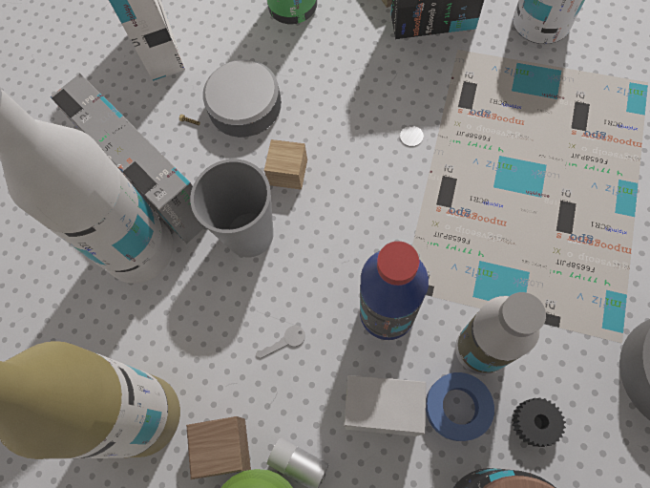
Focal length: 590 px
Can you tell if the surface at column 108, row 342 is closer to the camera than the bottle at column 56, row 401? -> no
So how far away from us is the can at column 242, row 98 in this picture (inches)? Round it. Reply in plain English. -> Roughly 25 in.
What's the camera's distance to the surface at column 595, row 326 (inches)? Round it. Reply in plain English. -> Somewhere near 22 in.
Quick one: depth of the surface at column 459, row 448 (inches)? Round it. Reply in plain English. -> Close to 21 in.
